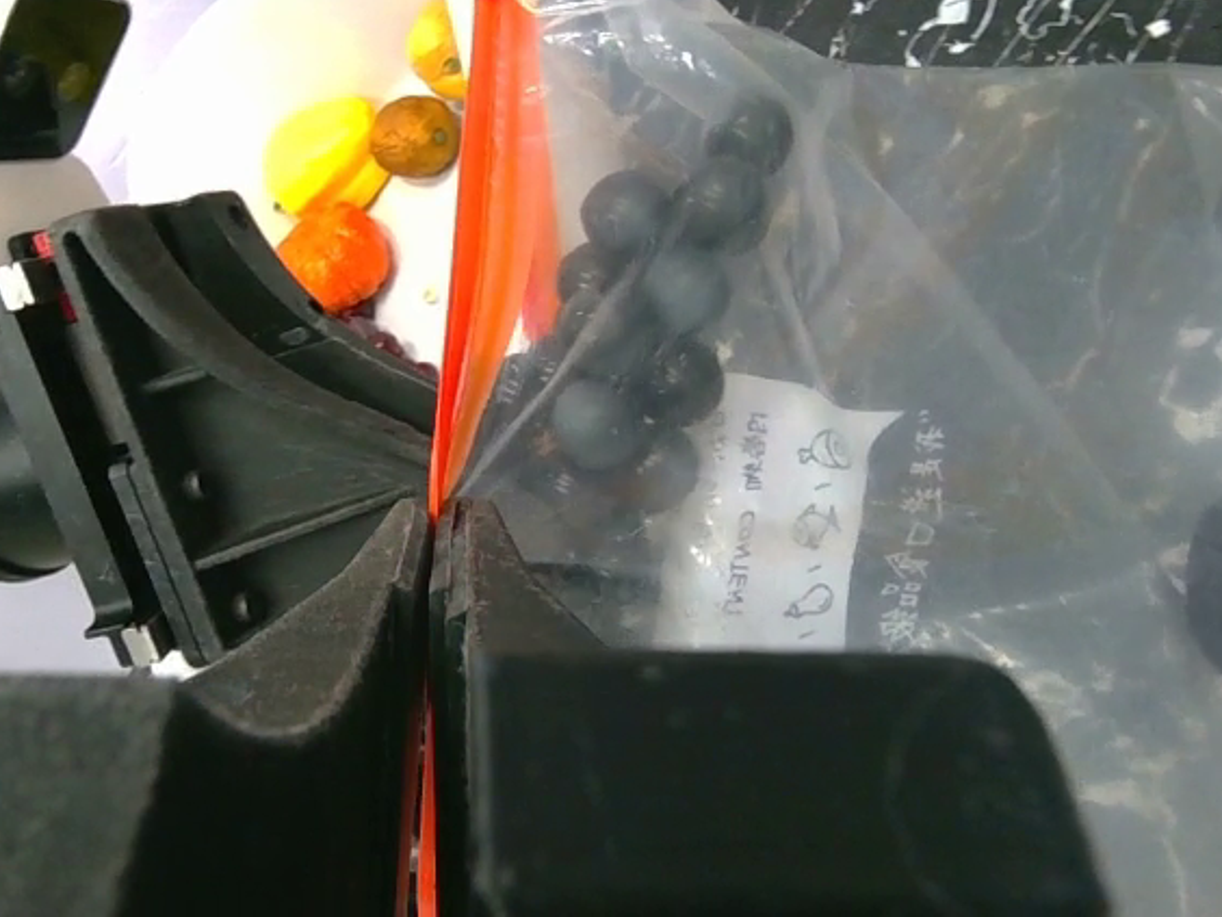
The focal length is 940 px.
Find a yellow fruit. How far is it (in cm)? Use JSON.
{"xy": [323, 170], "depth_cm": 64.3}
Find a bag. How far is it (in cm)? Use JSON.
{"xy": [963, 276], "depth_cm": 33.7}
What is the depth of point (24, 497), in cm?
21.1
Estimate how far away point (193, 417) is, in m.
0.201
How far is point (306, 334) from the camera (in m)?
0.230
